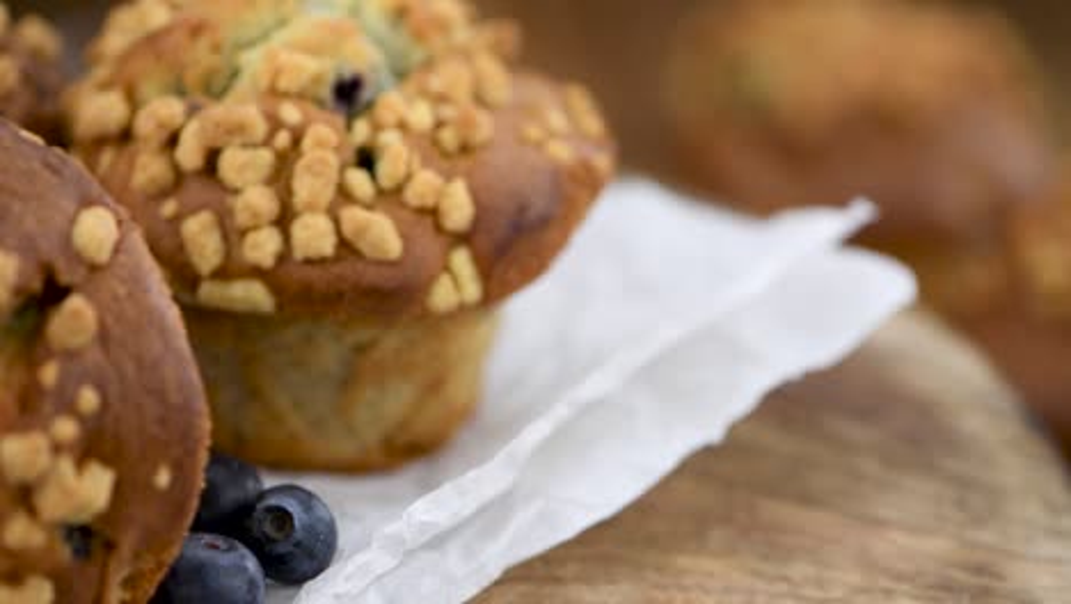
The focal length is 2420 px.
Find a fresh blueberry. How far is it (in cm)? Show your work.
Position in the image: (291, 534)
Endpoints: (268, 490), (314, 577)
Span in the image = √((314 − 268)² + (577 − 490)²) = 98 px
Actual span ≈ 1.4 cm
Depth = focal length × actual span / span in the image = 2420 × 1.4 / 98 = 34.6 cm
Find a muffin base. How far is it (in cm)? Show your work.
Position in the image: (339, 385)
Endpoints: (207, 387), (481, 383)
Span in the image = √((481 − 207)² + (387 − 383)²) = 274 px
Actual span ≈ 4.3 cm
Depth = focal length × actual span / span in the image = 2420 × 4.3 / 274 = 38.0 cm
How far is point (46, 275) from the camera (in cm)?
30.8
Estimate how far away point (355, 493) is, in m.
0.382
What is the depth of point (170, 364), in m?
0.310
